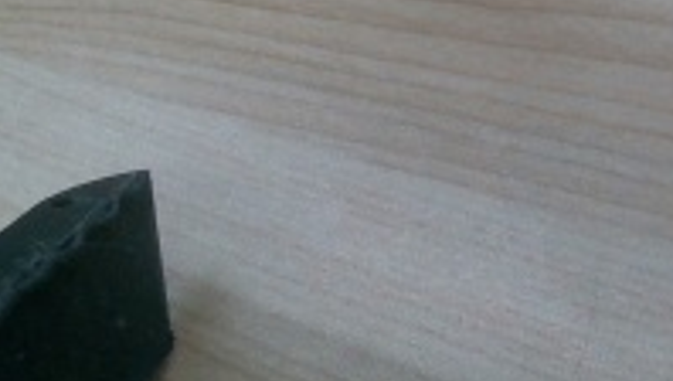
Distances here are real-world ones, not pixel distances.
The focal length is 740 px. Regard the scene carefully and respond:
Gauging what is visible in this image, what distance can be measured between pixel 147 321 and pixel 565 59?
0.07 m

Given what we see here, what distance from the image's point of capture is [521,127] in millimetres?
107

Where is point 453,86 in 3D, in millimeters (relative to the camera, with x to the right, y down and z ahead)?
(18, -16, 111)

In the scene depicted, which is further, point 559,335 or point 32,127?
point 32,127

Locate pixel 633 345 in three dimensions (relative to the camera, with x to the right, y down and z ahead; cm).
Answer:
(3.8, 2.0, 9.2)

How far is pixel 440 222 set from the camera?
0.10 m

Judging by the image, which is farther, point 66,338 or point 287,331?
point 287,331

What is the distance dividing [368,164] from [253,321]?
1.06 inches

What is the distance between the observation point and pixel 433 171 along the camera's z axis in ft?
0.35

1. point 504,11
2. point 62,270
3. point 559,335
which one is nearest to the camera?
point 62,270

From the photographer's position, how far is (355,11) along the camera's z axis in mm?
120

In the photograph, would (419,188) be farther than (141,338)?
Yes

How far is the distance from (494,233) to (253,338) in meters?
0.04

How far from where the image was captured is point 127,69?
0.395 ft

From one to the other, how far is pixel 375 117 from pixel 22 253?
0.06m

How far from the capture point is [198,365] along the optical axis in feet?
0.33

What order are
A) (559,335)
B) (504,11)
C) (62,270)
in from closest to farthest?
(62,270)
(559,335)
(504,11)

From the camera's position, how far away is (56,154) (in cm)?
11.6

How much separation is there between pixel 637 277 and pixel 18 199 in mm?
88

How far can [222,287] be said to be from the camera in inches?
4.06

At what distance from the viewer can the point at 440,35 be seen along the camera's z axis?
11.6cm

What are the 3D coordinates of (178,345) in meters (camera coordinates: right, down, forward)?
(-0.020, 0.020, 0.101)
